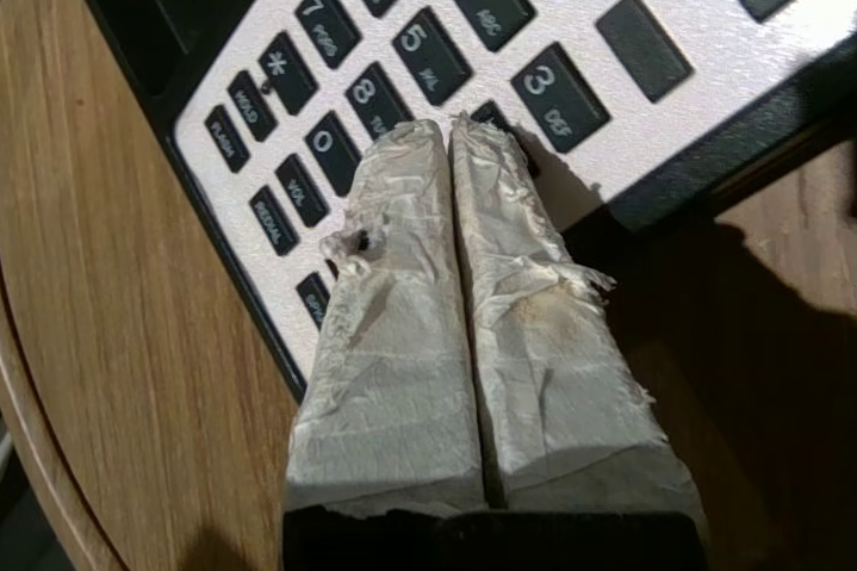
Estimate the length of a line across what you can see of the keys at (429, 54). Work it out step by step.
Physical span ≈ 1.5 cm
Opposite edges: (408, 24), (455, 92)
Apparent span = √((455 - 408)² + (92 - 24)²) = 83 px
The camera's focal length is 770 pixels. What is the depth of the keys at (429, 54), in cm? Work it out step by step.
Distance = focal length · physical span / apparent span = 770 · 1.5 / 83 = 13.9 cm
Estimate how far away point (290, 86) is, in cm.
15.7
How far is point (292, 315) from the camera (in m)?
0.171
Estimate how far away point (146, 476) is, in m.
0.265
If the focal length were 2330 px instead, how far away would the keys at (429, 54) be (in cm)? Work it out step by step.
Distance = focal length · physical span / apparent span = 2330 · 1.5 / 83 = 42.1 cm
